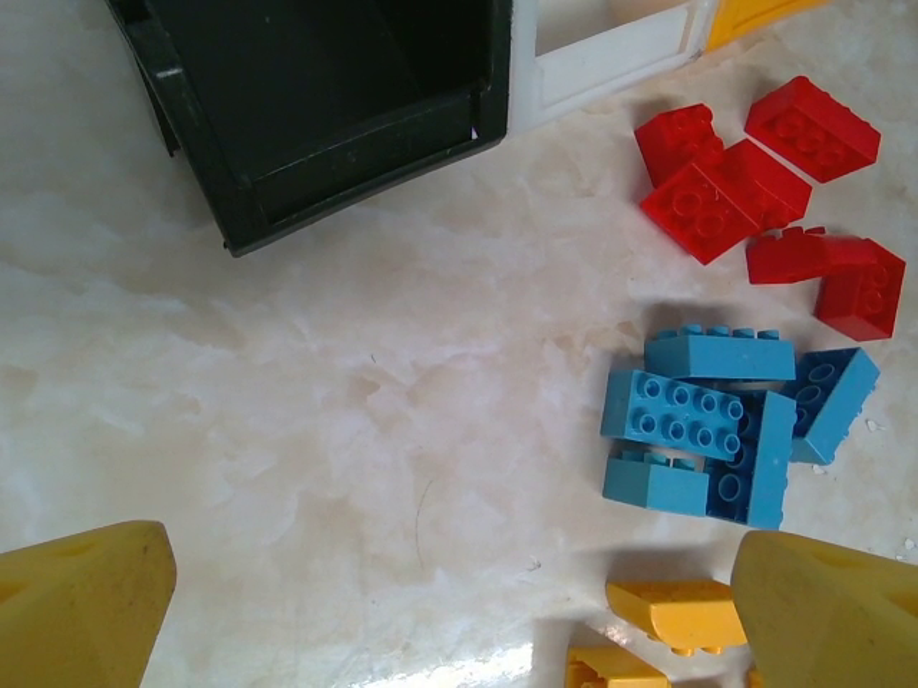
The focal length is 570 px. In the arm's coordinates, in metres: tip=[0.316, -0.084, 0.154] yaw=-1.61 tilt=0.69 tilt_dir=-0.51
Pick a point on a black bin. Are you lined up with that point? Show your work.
Black bin: pixel (330, 101)
Where the gripper would land, going straight down: (328, 484)
Gap right in the image: about -0.006 m
Gap up in the image: about 0.159 m
Image right, in the arm's axes = (cos(yaw), sin(yaw)) = (cos(-1.61), sin(-1.61)) = (-0.039, -0.999)
Image up, in the arm's axes = (-sin(yaw), cos(yaw)) = (0.999, -0.039)
Move = gap right * image right + gap up * image up = -0.006 * (-0.039, -0.999) + 0.159 * (0.999, -0.039) = (0.159, 0.000) m
Target = tip + move = (0.316, -0.084) + (0.159, 0.000) = (0.475, -0.084) m
Distance to move = sqrt(0.159^2 + 0.000^2) = 0.159 m
Lined up (within 0.02 m)? 0.159 >= 0.02, so no
